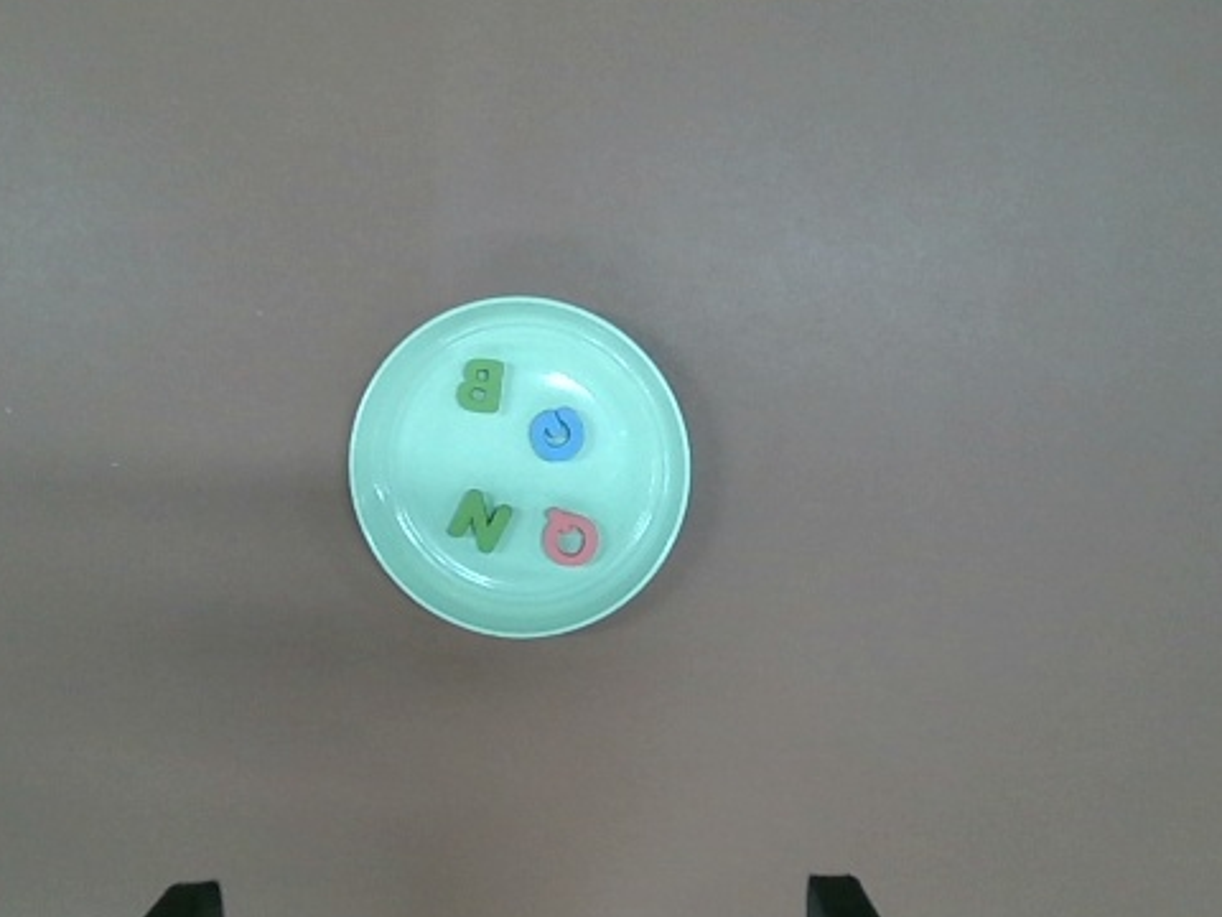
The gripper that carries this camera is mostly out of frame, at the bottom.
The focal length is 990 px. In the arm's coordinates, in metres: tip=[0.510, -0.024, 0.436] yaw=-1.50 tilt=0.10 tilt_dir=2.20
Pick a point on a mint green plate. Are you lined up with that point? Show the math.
Mint green plate: at (520, 436)
Spot straight below the gripper: (614, 515)
Gap right in the picture ≈ -0.056 m
Gap up in the picture ≈ 0.047 m
Picture right, in the arm's axes = (cos(yaw), sin(yaw)) = (cos(-1.50), sin(-1.50)) = (0.071, -0.997)
Picture up, in the arm's axes = (-sin(yaw), cos(yaw)) = (0.997, 0.071)
Move = gap right * picture right + gap up * picture up = -0.056 * (0.071, -0.997) + 0.047 * (0.997, 0.071) = (0.043, 0.059) m
New position = tip + move = (0.510, -0.024) + (0.043, 0.059) = (0.553, 0.035) m
Distance to move = sqrt(0.043^2 + 0.059^2) = 0.073 m
Lined up (within 0.02 m)? 0.073 >= 0.02, so no
